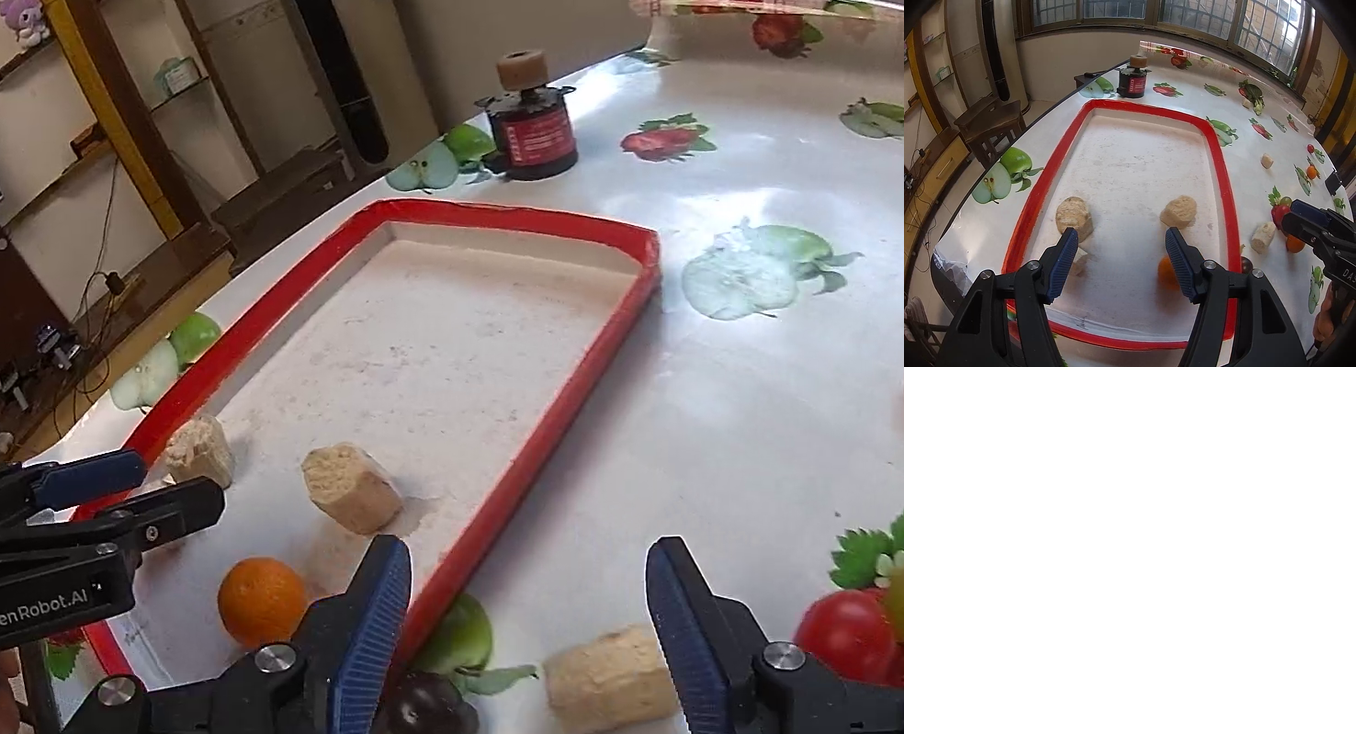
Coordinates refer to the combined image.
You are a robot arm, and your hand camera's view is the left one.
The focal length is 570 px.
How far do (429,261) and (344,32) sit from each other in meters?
1.69

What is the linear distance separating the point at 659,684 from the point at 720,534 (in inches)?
2.55

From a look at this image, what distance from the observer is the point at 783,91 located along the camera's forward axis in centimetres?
40.0

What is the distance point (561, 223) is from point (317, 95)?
2079mm

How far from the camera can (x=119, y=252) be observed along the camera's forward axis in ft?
6.02

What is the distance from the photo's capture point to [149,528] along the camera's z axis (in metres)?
0.16

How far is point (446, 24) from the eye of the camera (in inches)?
69.70

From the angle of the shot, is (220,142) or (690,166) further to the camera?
(220,142)

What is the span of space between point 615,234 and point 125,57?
2055 millimetres

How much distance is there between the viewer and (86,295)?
1.80 meters

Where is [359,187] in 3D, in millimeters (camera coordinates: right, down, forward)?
(-218, -410, 1246)

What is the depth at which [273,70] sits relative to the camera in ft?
6.25

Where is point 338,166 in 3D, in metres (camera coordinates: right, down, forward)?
(-0.337, -0.575, 1.533)

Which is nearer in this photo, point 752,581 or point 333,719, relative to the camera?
point 333,719

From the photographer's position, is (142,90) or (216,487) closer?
(216,487)

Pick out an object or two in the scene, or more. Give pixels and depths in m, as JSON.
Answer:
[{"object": "red-rimmed tray", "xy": [565, 414], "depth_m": 0.209}, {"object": "round beige chunk", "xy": [200, 448], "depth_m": 0.252}, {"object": "orange", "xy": [259, 600], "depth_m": 0.180}, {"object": "dark plum", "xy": [433, 718], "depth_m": 0.142}]

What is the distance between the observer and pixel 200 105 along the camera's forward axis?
1.76 metres

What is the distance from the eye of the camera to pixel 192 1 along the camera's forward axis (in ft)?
5.30
